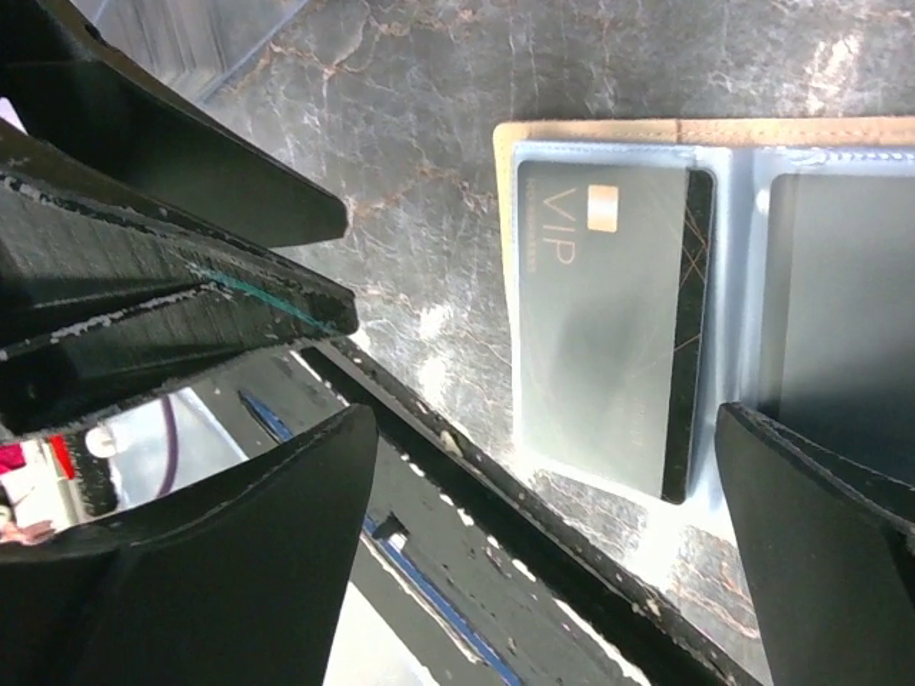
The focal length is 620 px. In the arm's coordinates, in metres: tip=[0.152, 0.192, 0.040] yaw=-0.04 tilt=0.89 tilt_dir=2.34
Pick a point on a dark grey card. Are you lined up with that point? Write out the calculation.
Dark grey card: at (606, 329)
Going straight down, the gripper lands at: (605, 388)
Offset right in the image ≈ 0.000 m
Offset up in the image ≈ 0.017 m
Image right, in the arm's axes = (cos(yaw), sin(yaw)) = (cos(-0.04), sin(-0.04)) = (0.999, -0.040)
Image up, in the arm's axes = (-sin(yaw), cos(yaw)) = (0.040, 0.999)
Move = offset right · image right + offset up · image up = 0.000 · (0.999, -0.040) + 0.017 · (0.040, 0.999) = (0.001, 0.017) m
New position = tip + move = (0.152, 0.192) + (0.001, 0.017) = (0.153, 0.209) m
Distance to move = √(0.001² + 0.017²) = 0.017 m
Lined up (within 0.02 m)? 0.017 < 0.02, so yes
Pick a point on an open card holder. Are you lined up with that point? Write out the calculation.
Open card holder: at (592, 132)
Going straight down, the gripper lands at: (605, 388)
Offset right in the image ≈ -0.014 m
Offset up in the image ≈ 0.066 m
Image right, in the arm's axes = (cos(yaw), sin(yaw)) = (cos(-0.04), sin(-0.04)) = (0.999, -0.040)
Image up, in the arm's axes = (-sin(yaw), cos(yaw)) = (0.040, 0.999)
Move = offset right · image right + offset up · image up = -0.014 · (0.999, -0.040) + 0.066 · (0.040, 0.999) = (-0.011, 0.066) m
New position = tip + move = (0.152, 0.192) + (-0.011, 0.066) = (0.141, 0.258) m
Distance to move = √((-0.011)² + 0.066²) = 0.067 m
Lined up (within 0.02 m)? 0.067 ≥ 0.02, so no
